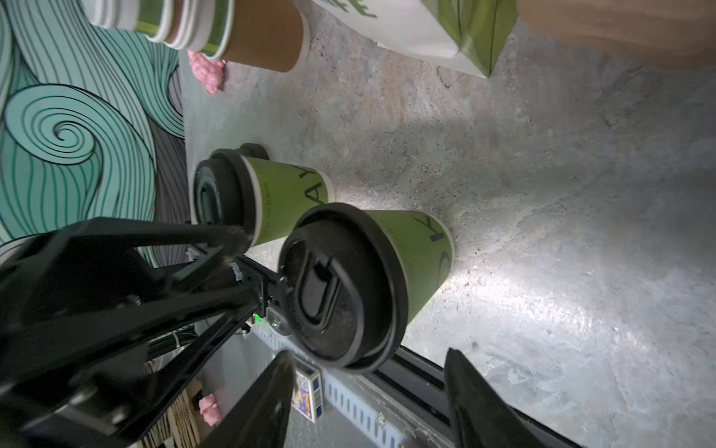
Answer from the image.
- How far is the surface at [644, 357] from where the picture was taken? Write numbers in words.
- Fourteen centimetres.
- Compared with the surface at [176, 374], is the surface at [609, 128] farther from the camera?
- Yes.
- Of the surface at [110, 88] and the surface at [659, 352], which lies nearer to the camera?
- The surface at [659, 352].
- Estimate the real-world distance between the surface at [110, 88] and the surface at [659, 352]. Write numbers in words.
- Eighty-six centimetres.
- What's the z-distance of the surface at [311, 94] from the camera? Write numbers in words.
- Thirty centimetres.
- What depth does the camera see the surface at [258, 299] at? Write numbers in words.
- Thirteen centimetres.
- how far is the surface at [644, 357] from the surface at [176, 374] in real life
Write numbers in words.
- Twenty-five centimetres.
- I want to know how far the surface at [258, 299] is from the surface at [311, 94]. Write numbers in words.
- Twenty-four centimetres.
